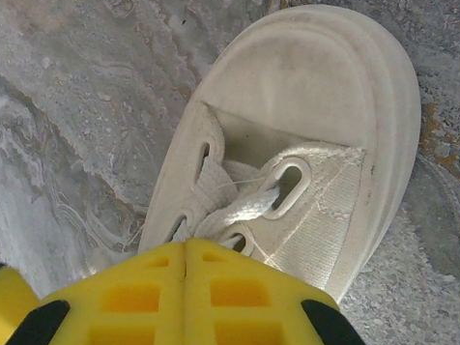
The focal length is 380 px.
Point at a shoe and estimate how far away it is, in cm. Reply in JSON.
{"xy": [288, 165], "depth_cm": 13.0}
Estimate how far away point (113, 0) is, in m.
0.272
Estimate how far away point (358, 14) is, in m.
0.142
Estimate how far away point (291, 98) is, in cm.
13.2
